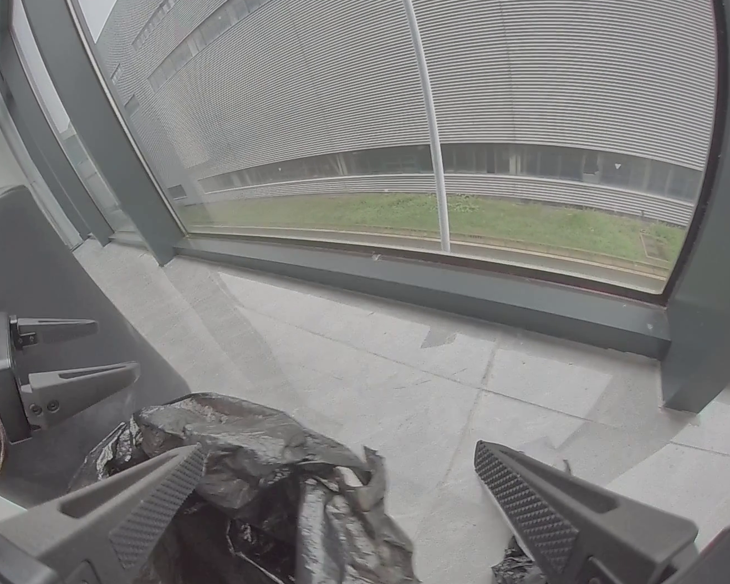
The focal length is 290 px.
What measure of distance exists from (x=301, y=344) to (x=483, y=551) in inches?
15.95

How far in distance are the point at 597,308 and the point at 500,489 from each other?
0.415 metres

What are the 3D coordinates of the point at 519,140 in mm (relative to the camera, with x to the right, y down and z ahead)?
(212, -205, 349)

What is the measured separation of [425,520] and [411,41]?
1.942 feet

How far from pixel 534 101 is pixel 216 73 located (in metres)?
0.601

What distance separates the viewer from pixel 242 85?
1.590 ft

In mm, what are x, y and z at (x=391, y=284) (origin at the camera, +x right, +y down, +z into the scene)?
(46, -13, 515)

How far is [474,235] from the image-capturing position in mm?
476

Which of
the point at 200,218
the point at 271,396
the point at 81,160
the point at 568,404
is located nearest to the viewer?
the point at 568,404

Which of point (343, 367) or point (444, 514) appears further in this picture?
point (343, 367)

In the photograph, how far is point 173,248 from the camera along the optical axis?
0.966 m

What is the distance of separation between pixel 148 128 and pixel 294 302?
2.496 feet

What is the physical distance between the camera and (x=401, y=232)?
0.547 meters

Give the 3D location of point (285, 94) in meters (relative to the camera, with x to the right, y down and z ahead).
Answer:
(-0.138, -0.369, 0.465)

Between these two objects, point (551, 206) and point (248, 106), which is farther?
point (248, 106)

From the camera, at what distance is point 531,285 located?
425mm

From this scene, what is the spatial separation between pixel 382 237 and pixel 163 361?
45.3cm

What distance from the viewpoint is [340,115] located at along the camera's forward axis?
1.483ft

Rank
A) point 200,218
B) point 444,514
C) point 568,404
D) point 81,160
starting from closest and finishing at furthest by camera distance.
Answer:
point 444,514 < point 568,404 < point 200,218 < point 81,160

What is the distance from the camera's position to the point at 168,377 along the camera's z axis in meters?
0.367

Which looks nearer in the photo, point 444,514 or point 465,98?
point 444,514

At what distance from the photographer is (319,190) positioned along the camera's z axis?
580 millimetres

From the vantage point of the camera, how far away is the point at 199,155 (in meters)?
0.676
